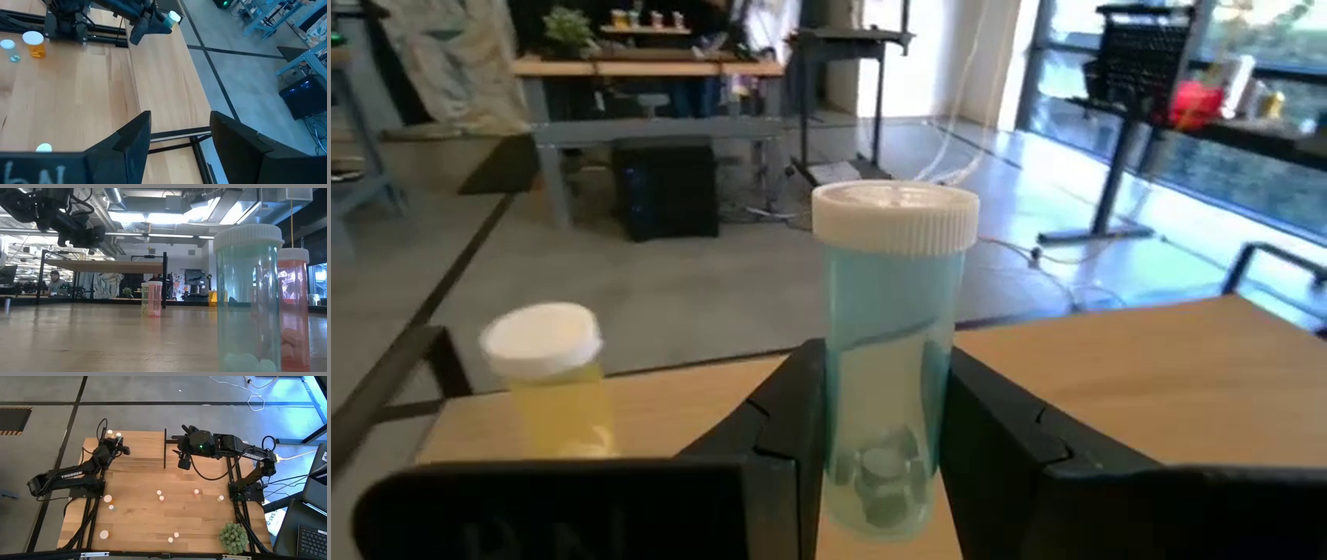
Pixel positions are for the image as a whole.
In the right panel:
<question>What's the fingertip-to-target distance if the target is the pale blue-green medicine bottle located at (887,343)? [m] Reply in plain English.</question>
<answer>From the fingertips, the distance to the pale blue-green medicine bottle located at (887,343) comes to 0.027 meters.</answer>
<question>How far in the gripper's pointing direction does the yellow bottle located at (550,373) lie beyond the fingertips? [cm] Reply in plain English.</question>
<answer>The forward distance from the fingertips along the gripper's pointing direction to the yellow bottle located at (550,373) is 1.8 centimeters.</answer>
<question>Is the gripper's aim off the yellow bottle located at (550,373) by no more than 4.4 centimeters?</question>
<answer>no</answer>
